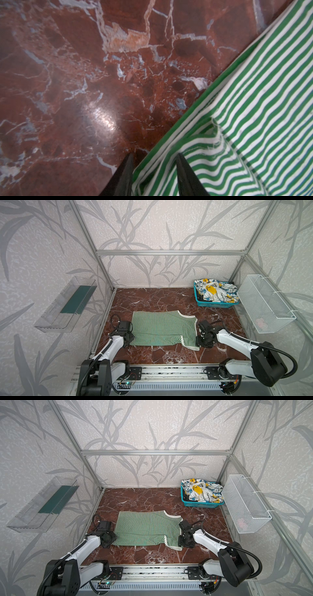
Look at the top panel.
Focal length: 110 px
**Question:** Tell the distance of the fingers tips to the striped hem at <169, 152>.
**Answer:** 14 millimetres

